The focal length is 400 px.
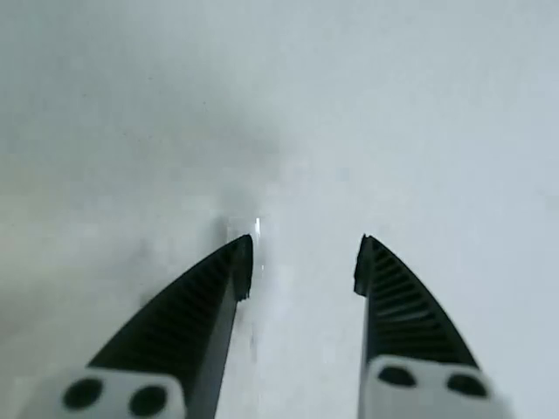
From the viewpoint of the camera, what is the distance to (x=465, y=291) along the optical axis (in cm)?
22.5

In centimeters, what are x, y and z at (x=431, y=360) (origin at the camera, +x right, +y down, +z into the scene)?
(3.3, 3.3, 8.4)

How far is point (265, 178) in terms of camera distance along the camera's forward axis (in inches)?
7.43

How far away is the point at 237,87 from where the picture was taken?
0.19m

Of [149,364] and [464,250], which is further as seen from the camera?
[464,250]

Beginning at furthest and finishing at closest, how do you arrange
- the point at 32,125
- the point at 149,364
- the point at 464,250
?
the point at 464,250
the point at 32,125
the point at 149,364

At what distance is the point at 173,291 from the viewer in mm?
109

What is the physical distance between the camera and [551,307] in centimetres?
24.2

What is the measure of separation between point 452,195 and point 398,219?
37mm

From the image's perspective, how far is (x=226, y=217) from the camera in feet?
0.60

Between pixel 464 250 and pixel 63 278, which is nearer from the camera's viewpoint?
pixel 63 278

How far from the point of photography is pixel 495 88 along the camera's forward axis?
0.760 ft

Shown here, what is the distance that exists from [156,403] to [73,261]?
109 millimetres

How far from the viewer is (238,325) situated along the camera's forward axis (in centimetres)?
18.3

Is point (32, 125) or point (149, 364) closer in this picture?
point (149, 364)

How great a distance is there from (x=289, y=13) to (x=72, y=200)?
0.13 meters

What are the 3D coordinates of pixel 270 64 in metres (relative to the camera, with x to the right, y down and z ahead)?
(-0.002, -0.068, 0.191)

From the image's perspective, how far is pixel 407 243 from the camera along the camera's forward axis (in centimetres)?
21.4

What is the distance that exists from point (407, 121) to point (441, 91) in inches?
1.13

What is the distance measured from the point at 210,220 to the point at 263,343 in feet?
0.21

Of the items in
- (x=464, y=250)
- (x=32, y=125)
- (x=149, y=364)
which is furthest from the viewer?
(x=464, y=250)

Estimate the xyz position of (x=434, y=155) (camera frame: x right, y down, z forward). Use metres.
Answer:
(0.088, -0.027, 0.219)

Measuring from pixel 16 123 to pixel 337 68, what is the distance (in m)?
0.15
